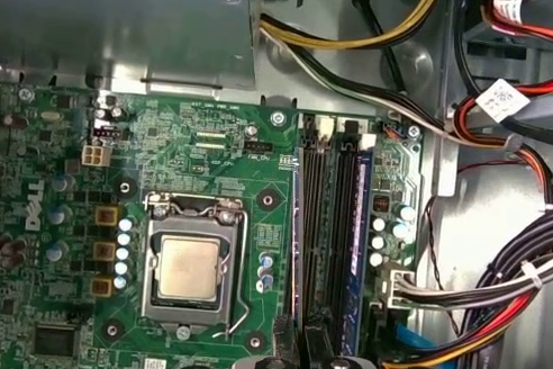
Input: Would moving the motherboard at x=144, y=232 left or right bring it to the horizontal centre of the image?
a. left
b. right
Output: b
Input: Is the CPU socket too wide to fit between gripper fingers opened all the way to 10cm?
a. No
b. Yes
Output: a
